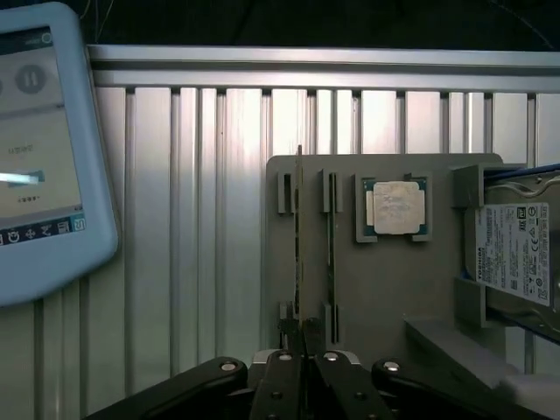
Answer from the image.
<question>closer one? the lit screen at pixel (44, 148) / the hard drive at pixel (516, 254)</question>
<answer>the hard drive</answer>
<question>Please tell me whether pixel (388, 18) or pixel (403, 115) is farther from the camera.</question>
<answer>pixel (388, 18)</answer>
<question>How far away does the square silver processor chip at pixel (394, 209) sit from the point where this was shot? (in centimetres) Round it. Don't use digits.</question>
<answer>twenty-eight centimetres</answer>
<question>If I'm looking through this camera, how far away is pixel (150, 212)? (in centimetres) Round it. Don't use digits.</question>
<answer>thirty centimetres</answer>
